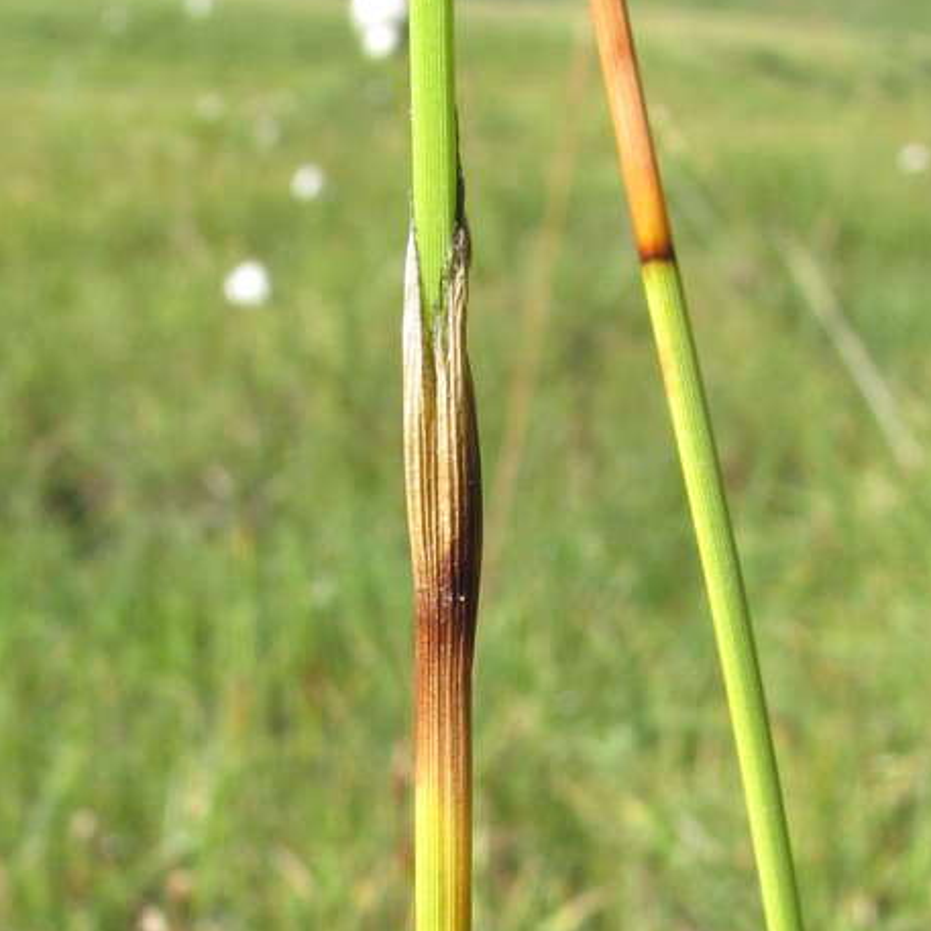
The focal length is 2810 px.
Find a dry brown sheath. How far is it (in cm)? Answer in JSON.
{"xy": [441, 473], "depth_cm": 11.4}
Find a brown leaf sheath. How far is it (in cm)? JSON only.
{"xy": [447, 775], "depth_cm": 11.8}
